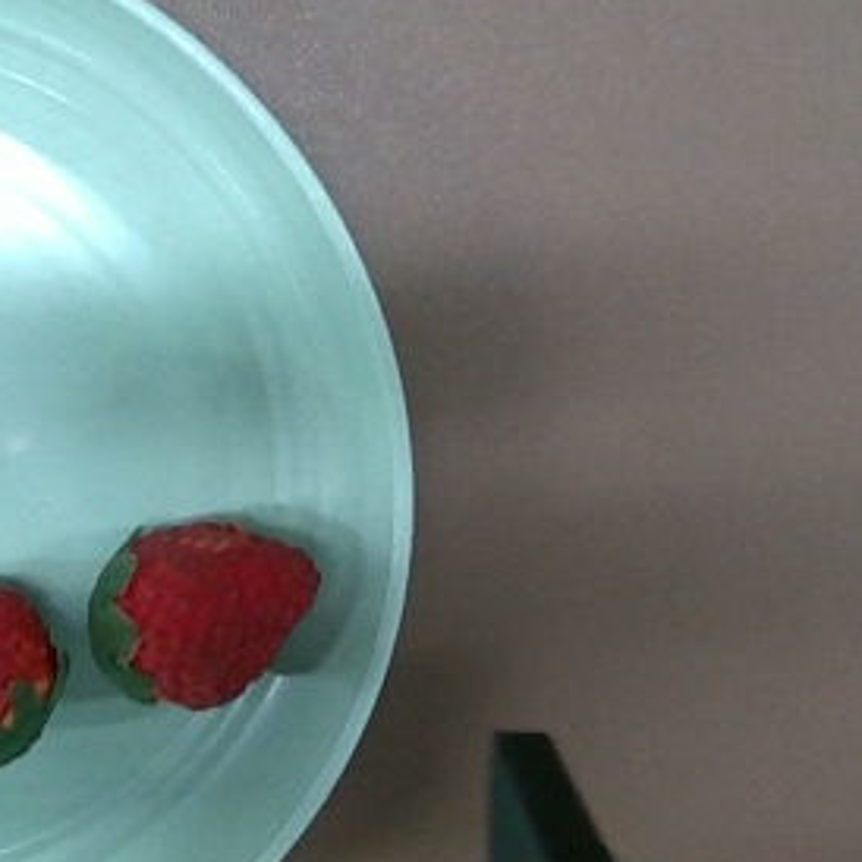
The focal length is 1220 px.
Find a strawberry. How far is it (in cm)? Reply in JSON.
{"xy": [196, 602], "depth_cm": 20.0}
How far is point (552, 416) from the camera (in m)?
0.229
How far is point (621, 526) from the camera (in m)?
0.231
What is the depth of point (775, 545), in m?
0.233
